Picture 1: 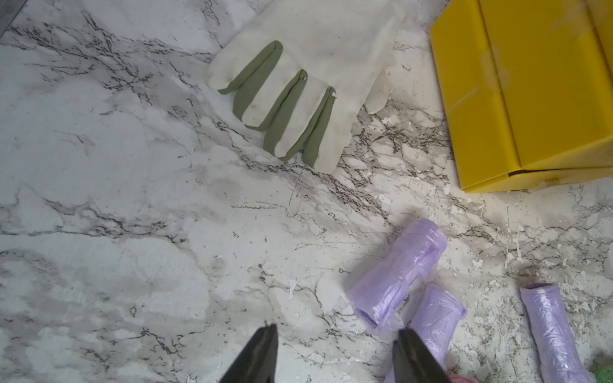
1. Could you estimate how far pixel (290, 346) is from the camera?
~22.3 centimetres.
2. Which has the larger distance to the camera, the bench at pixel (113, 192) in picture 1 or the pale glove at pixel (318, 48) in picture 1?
The pale glove.
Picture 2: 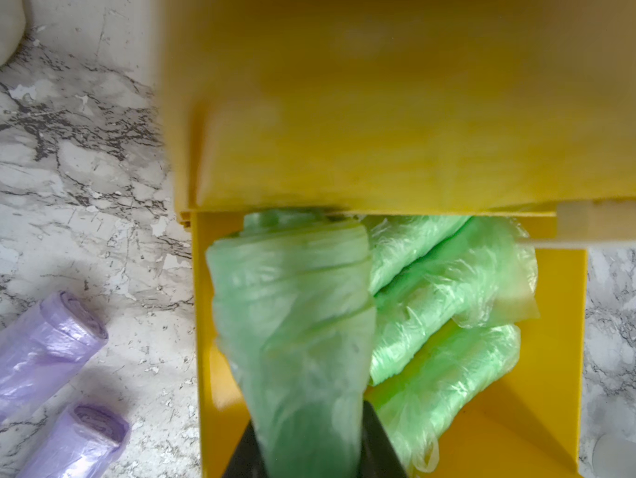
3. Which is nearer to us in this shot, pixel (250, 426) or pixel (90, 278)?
Pixel (250, 426).
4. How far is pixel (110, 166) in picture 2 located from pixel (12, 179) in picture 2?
~4.9 centimetres.
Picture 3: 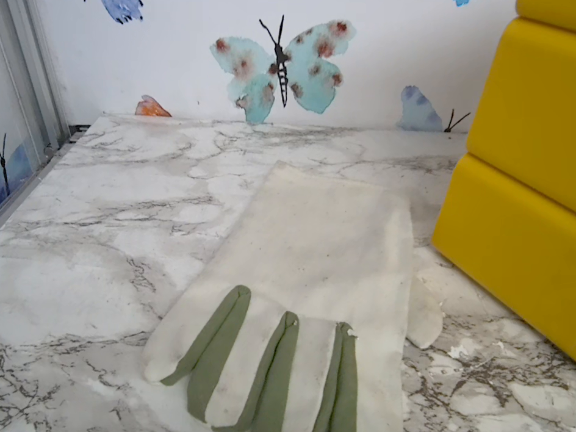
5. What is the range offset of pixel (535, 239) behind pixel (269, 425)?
~6.5 centimetres.
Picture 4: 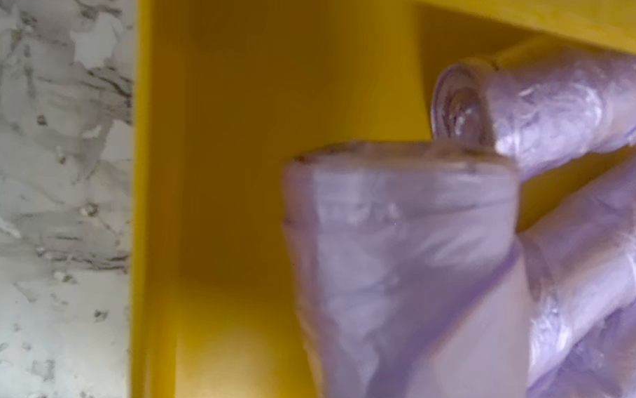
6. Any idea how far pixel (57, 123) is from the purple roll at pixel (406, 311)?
~9.8 centimetres.
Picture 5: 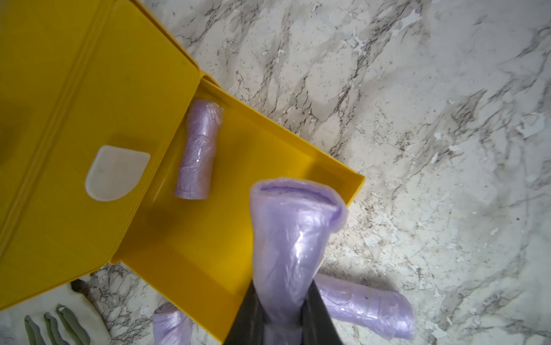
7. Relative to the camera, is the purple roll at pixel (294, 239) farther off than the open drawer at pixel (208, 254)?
No.
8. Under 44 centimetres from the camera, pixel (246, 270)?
Yes.
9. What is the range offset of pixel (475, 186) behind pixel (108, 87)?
~8.4 centimetres.
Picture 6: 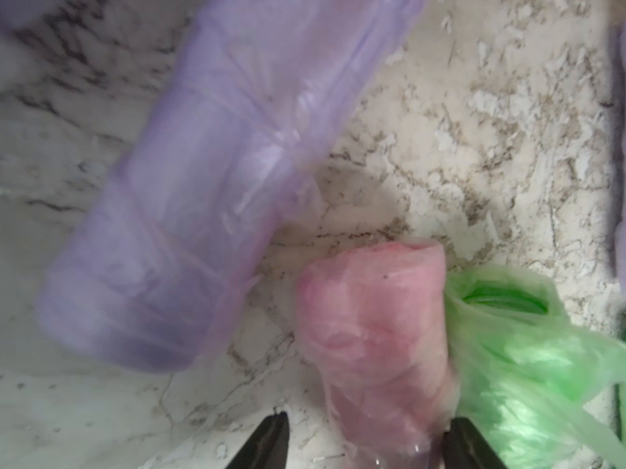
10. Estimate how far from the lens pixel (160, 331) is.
~6.7 centimetres.
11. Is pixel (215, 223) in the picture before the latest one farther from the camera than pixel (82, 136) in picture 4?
Yes.
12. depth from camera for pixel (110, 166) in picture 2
~19.1 centimetres.
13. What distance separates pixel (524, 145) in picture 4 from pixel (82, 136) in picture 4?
~10.8 centimetres.
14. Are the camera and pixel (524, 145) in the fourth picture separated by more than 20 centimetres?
No.
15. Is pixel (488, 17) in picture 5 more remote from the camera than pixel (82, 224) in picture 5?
Yes.
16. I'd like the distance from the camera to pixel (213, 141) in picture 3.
~44.7 centimetres.
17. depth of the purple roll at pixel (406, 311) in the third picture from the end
~6.7 centimetres.
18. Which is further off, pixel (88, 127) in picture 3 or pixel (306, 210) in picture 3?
Pixel (88, 127) in picture 3.
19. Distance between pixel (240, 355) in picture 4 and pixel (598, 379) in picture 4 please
~10.5 centimetres.
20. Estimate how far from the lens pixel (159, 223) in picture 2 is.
~20.3 centimetres.
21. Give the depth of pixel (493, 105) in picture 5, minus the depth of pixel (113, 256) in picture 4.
6.6 centimetres.
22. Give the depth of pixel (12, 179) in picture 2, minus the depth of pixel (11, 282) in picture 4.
4.7 centimetres.
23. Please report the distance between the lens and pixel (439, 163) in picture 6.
~10.3 centimetres.
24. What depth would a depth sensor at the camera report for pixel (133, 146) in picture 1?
~23.6 centimetres.
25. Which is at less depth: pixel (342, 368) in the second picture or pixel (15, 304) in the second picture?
Pixel (342, 368) in the second picture.
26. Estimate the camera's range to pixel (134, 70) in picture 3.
~47.1 centimetres.
